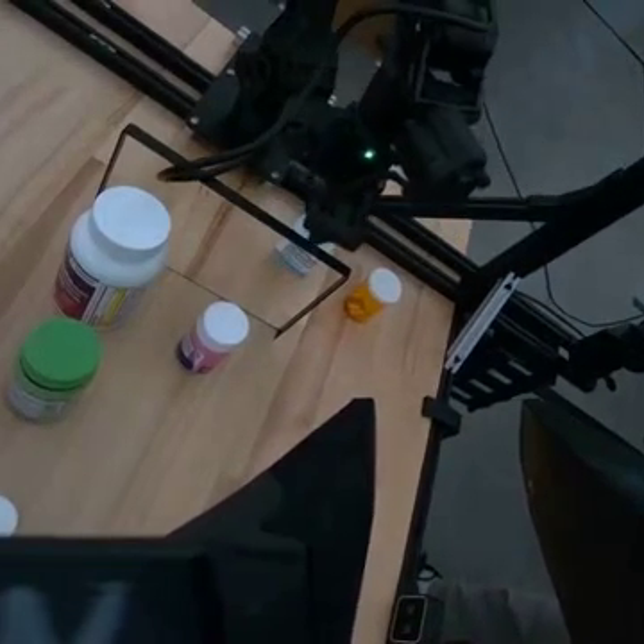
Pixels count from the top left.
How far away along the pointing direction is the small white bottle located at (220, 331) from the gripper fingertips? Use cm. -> 34.2cm
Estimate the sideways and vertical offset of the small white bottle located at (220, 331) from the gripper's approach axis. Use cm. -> 15.7cm to the left, 10.8cm down
